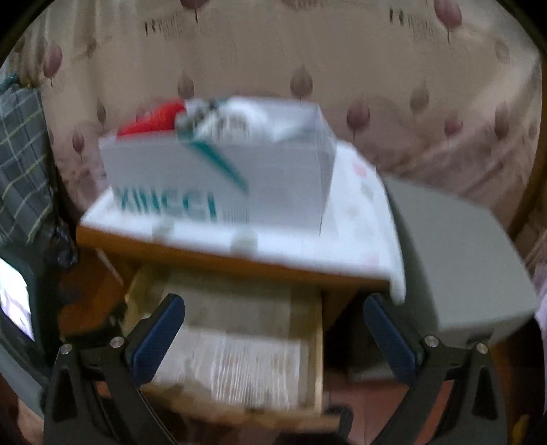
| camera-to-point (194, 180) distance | 22.1 cm |
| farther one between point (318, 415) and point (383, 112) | Point (383, 112) |
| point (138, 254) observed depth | 23.6 cm |
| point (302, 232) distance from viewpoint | 25.4 cm |
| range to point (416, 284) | 26.9 cm |
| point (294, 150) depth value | 18.8 cm |
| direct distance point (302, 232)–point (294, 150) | 10.3 cm |
